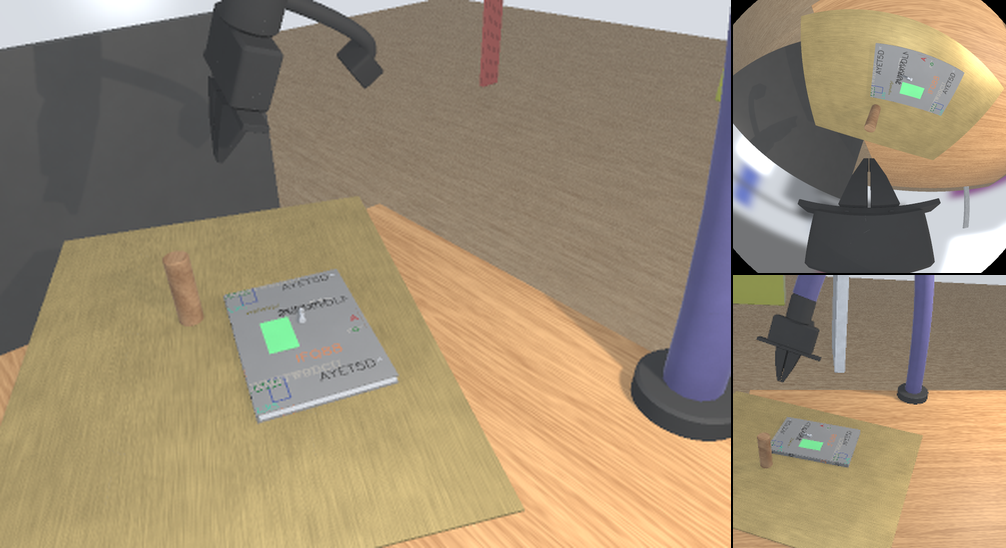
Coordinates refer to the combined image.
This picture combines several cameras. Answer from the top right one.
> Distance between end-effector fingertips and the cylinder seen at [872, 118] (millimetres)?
129 millimetres.
